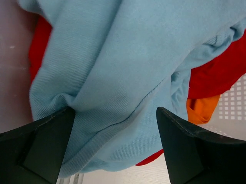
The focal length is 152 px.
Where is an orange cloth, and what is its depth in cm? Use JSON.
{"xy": [201, 109], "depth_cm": 34.8}
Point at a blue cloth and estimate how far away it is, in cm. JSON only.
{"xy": [115, 65], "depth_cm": 12.2}
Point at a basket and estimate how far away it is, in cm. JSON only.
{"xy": [230, 99], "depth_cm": 32.9}
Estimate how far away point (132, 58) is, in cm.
12.4
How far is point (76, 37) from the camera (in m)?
0.122
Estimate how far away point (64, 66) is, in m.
0.124
